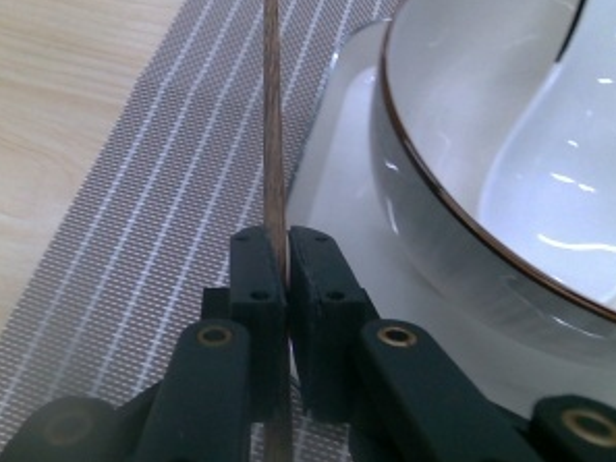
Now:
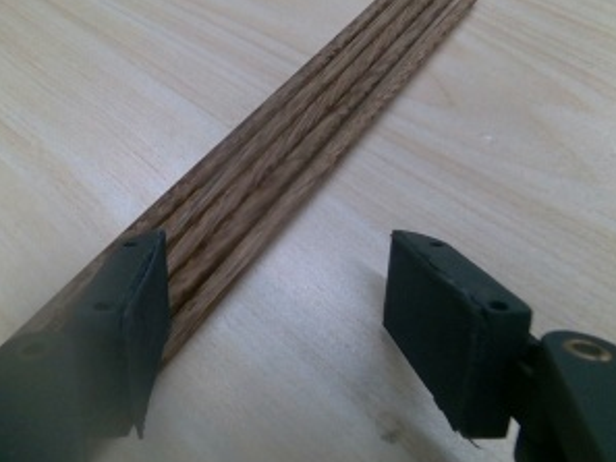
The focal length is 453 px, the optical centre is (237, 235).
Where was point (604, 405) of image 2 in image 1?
on the gripper
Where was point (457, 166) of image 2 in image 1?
out of view
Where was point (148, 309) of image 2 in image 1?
on the gripper
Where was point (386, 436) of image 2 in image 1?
out of view
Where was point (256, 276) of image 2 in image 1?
out of view
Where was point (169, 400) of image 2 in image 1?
out of view
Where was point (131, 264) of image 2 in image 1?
on the gripper
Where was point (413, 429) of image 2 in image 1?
out of view
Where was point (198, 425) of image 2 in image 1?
out of view
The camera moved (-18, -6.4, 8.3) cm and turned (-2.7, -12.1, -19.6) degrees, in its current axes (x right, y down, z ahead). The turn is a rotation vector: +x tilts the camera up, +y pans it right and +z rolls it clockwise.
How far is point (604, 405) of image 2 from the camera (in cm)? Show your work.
Match in image 1: it moves with the camera, so can't triangulate
Depth by eye ≈ 5.3 cm
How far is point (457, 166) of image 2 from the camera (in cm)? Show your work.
Match in image 1: out of view, so can't triangulate
Depth by eye ≈ 12.6 cm
